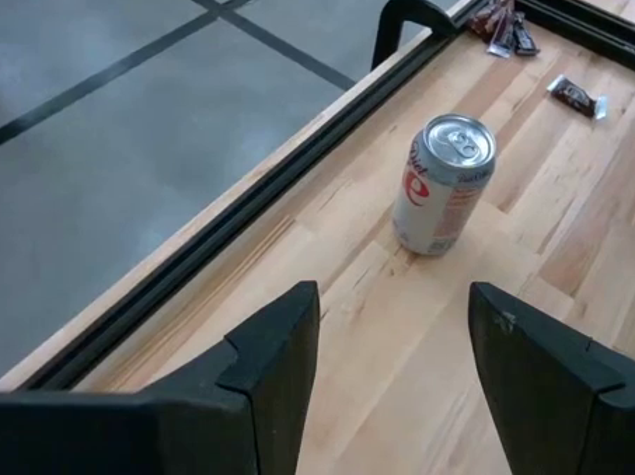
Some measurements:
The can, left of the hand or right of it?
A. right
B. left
A
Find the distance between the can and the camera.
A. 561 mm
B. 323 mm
B
